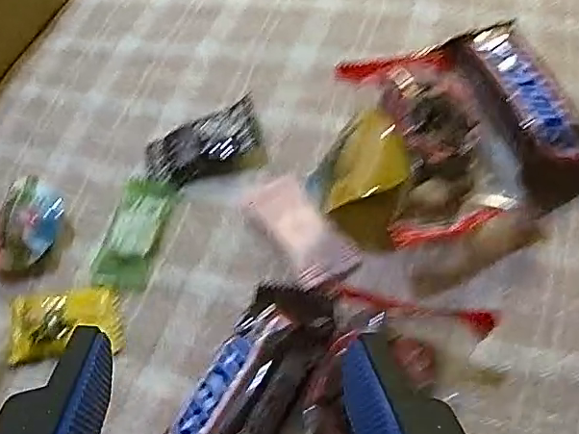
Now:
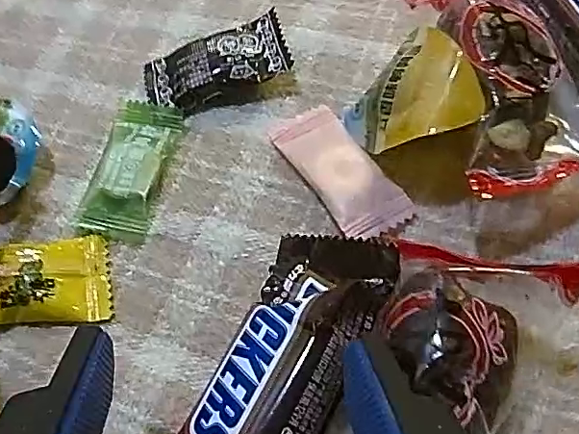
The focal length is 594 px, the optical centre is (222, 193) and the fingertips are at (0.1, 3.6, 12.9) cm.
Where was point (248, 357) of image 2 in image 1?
[218, 378]
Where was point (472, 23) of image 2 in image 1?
[400, 101]
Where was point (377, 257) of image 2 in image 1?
[317, 298]
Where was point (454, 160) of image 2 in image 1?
[385, 216]
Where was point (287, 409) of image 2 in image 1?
[242, 417]
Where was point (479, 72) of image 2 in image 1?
[404, 142]
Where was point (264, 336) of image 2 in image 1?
[231, 362]
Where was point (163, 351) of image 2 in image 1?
[159, 376]
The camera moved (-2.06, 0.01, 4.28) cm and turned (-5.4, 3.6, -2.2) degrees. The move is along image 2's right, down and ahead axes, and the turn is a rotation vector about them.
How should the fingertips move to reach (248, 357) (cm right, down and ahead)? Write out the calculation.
Match in image 1: (218, 378)
Lens distortion: small
With the camera's turn undone = (218, 378) rotated by (5.4, -3.6, 2.2) degrees = (175, 318)
Shift in x = 175 − 248 = -73 px
Pixels from centre = 175 − 222 = -47 px
Depth = (focal length × move right − pixels from centre × move ahead) / shift = (594 × (-2.06) − (-47) × 4.28) / (-73) = (-1223.64 − (-201.16)) / (-73) = -1022.48 / (-73) = 14.0 cm
Right of the camera = (x − centre x) × depth / focal length = (248 − 222) × 14.0 / 594 = 0.6 cm
Down from the camera = (y − centre y) × depth / focal length = (357 − 193) × 14.0 / 594 = 3.9 cm
From the fingertips = (right, down, depth) − fingertips = (0.6, 3.9, 14.0) − (0.1, 3.6, 12.9) = (0.5, 0.3, 1.1) cm
Would closing now pinch that exact spot? maybe
